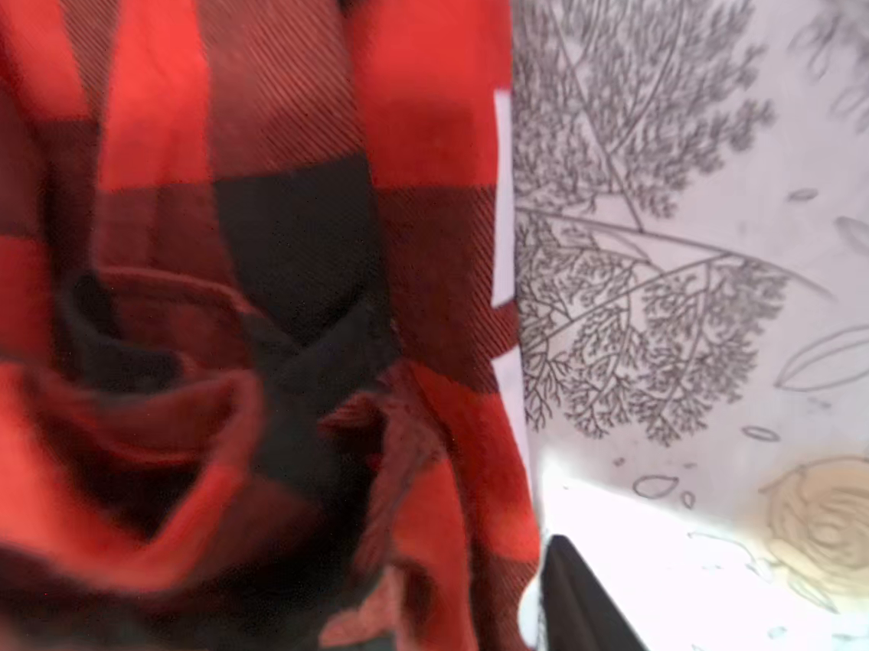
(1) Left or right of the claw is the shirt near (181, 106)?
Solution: Looks like left.
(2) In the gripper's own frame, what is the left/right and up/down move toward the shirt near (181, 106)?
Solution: Move 1.7 inches left and 2.8 inches up.
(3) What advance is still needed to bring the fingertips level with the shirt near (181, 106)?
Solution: 1.4 inches more.
